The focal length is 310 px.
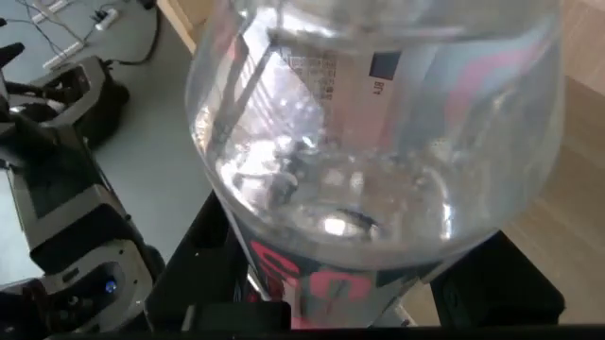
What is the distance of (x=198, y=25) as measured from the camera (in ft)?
2.630

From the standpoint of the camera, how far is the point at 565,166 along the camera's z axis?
0.472m

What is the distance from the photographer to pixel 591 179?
457 mm

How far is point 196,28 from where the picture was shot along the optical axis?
31.36 inches

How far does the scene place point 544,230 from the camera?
447mm

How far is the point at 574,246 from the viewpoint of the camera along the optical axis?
0.431m
